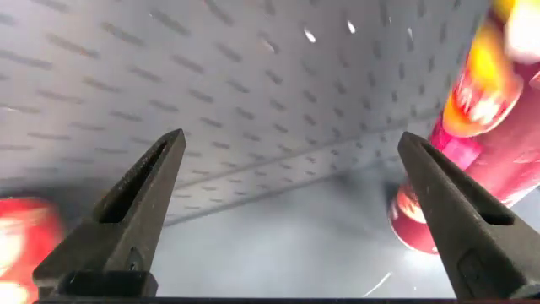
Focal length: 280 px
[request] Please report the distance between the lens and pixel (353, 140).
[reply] About 10.1 inches
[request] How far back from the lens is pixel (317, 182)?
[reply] About 11.3 inches
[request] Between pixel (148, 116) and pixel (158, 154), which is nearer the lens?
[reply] Pixel (158, 154)
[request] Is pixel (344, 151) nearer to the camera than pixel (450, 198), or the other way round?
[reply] Pixel (450, 198)
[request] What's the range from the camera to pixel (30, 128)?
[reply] About 6.4 inches
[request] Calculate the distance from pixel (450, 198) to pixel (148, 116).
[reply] About 6.7 inches
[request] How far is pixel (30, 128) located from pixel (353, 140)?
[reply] About 9.5 inches
